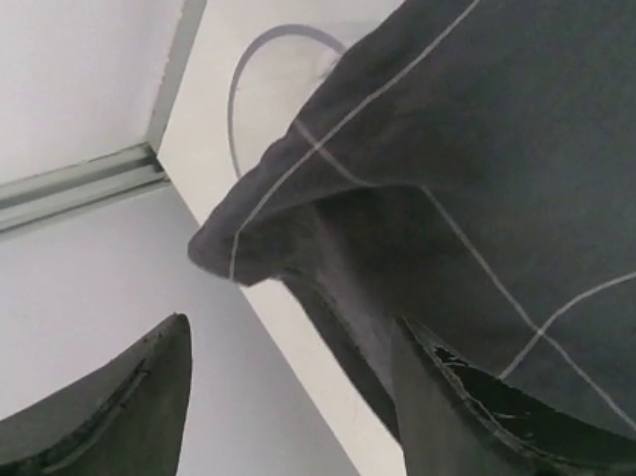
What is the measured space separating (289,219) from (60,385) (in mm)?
314

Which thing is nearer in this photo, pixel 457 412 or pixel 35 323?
pixel 457 412

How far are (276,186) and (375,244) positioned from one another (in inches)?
1.47

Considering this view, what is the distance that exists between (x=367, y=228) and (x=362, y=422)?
234 millimetres

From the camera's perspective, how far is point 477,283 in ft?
0.600

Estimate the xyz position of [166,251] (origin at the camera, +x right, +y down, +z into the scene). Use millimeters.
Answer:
(-129, 12, 502)

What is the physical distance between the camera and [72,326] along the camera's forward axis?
0.438 m

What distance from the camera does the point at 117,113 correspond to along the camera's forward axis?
44.6cm

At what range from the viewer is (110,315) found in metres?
0.454

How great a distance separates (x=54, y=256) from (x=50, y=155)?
0.259 feet

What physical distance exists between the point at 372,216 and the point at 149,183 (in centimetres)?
37.7

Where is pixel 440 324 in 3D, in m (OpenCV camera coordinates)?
(0.038, 0.027, 0.183)

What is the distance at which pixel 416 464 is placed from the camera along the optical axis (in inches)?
4.70

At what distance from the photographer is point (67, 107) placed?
0.407 metres

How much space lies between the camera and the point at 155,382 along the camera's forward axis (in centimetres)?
10.8

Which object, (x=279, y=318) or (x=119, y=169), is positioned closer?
(x=279, y=318)

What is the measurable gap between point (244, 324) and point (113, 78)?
220 mm

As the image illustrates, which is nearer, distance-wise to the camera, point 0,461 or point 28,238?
point 0,461

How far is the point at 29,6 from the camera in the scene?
0.319m

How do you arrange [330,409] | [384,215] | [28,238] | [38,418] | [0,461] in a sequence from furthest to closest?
[28,238] > [330,409] > [384,215] > [38,418] > [0,461]

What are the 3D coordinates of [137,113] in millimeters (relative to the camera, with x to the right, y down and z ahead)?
(-141, -97, 459)

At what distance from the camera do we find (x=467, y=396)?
3.66 inches

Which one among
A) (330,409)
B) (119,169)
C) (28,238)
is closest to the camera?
(330,409)
